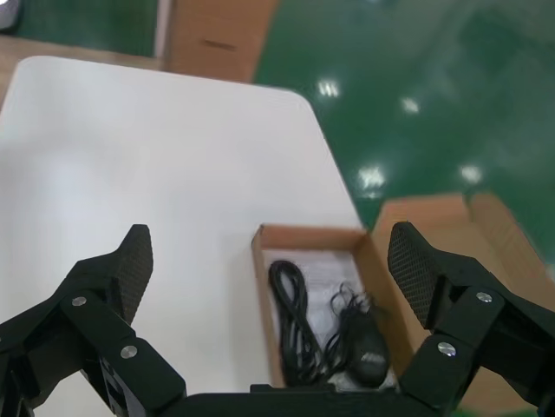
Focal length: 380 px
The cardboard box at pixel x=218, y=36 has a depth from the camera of 109.3 cm.
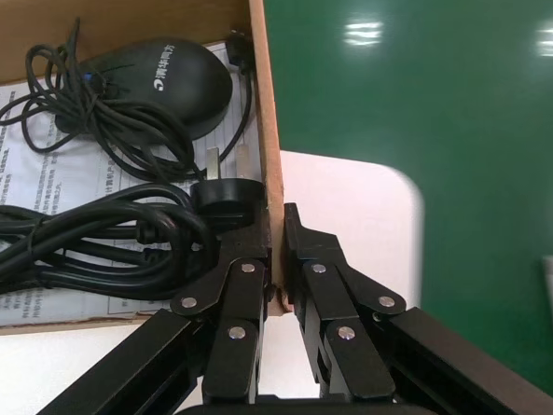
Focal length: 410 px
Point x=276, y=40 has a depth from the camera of 143.3 cm.
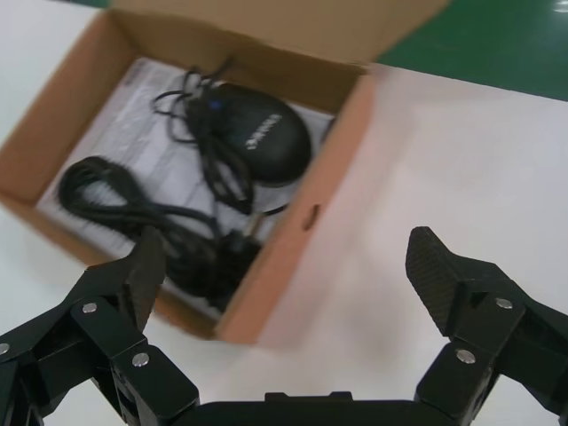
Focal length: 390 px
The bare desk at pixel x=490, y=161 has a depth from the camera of 24.8 cm.
